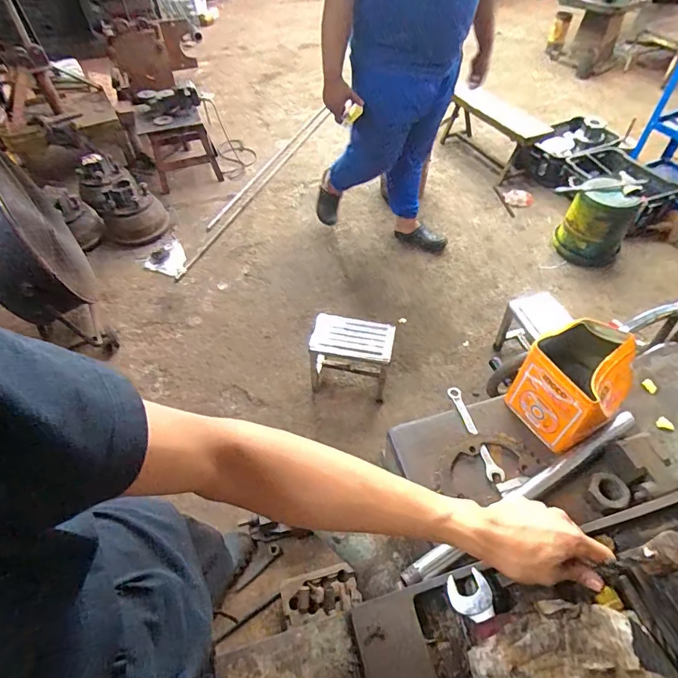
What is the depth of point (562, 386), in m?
0.572
